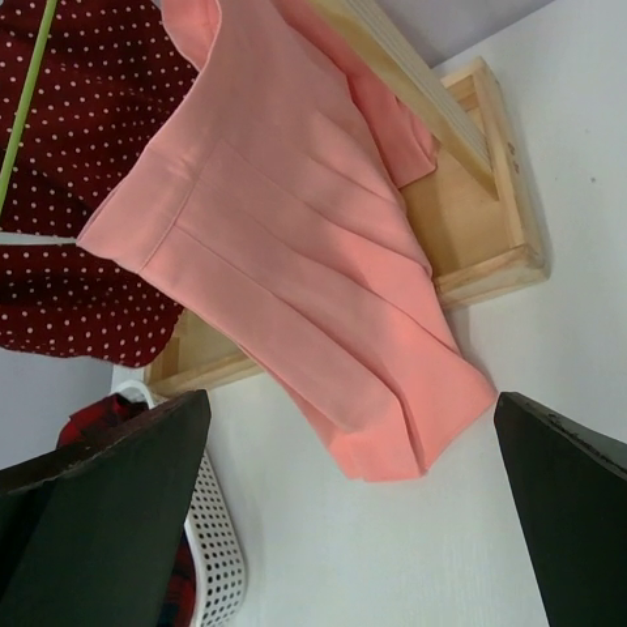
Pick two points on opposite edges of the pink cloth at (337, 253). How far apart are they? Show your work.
Real span ≈ 34.2 cm
Opposite edges: (174, 113), (492, 387)
Span in the image = √((492 - 174)² + (387 - 113)²) = 420 px
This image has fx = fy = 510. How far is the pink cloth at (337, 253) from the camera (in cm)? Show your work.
Distance = focal length × real span / span in the image = 510 × 34.2 / 420 = 41.5 cm
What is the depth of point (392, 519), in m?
0.499
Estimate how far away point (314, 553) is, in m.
0.543
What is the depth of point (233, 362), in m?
0.646
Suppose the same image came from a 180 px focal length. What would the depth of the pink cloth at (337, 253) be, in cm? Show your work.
Distance = focal length × real span / span in the image = 180 × 34.2 / 420 = 14.7 cm
